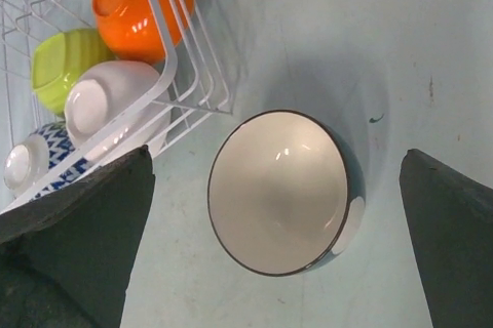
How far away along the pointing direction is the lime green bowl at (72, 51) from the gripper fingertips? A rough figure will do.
258 mm

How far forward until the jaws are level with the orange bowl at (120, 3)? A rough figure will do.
257 mm

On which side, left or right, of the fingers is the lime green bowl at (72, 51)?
left

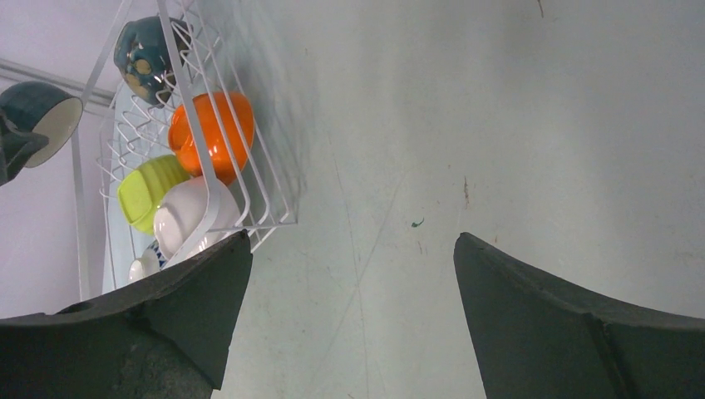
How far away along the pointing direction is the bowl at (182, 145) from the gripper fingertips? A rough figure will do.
212 mm

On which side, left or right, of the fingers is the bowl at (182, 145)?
left

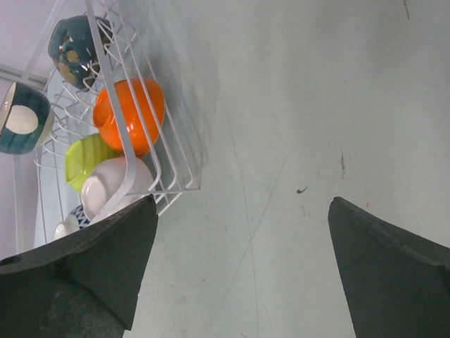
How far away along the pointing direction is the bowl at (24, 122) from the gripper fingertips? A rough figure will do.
245 mm

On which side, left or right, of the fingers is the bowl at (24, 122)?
left

